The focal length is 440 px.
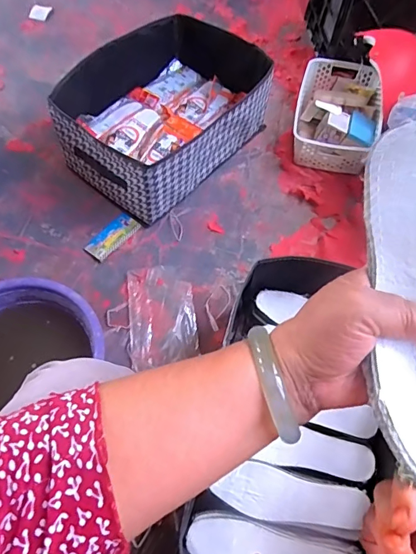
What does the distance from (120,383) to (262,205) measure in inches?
31.13

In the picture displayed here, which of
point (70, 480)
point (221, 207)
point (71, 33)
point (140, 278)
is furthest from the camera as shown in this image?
point (71, 33)

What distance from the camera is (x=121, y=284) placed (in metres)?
0.894

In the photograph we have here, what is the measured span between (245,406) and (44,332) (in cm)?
61.5

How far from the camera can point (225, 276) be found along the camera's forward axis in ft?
2.994

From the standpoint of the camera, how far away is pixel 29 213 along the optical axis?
97.2cm

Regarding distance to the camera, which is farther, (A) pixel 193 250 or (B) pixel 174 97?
(B) pixel 174 97

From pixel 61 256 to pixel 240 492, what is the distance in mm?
589

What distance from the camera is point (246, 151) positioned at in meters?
1.075

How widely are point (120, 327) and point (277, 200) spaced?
1.521 feet

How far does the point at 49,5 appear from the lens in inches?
52.98

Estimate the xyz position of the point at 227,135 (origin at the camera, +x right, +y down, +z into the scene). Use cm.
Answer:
(4.2, -30.9, 95.5)

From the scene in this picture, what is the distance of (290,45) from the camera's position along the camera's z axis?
130.8 centimetres

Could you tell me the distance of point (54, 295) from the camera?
2.588 ft

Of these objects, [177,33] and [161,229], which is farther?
[177,33]

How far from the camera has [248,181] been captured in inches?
40.81

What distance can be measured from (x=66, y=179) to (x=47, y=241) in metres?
0.165

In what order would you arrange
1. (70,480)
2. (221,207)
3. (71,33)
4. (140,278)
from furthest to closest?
1. (71,33)
2. (221,207)
3. (140,278)
4. (70,480)

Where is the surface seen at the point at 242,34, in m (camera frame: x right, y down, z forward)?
(0.104, -0.734, 1.323)

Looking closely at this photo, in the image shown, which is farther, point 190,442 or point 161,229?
point 161,229

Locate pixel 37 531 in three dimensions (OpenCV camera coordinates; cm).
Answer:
(-9.0, 13.4, 23.0)

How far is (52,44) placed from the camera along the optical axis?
123.3cm

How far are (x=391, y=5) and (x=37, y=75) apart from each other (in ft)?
3.020
